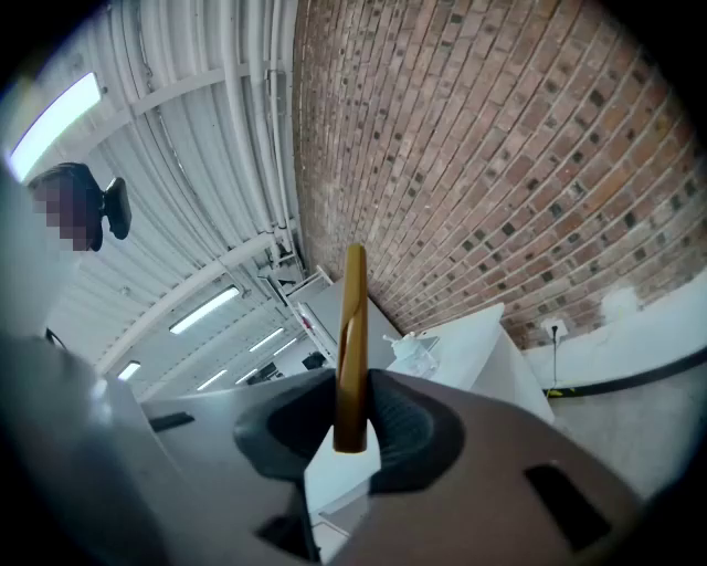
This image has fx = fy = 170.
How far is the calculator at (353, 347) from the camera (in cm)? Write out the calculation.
True size ~ 1.8 cm
Opposite edges: (339, 347), (366, 348)
Apparent size = sqrt((366 - 339)**2 + (348 - 347)**2) = 27 px
Depth = focal length * true size / apparent size = 170 * 1.8 / 27 = 11.3 cm
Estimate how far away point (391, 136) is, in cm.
61.3
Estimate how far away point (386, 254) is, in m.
1.144
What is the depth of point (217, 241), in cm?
174.4
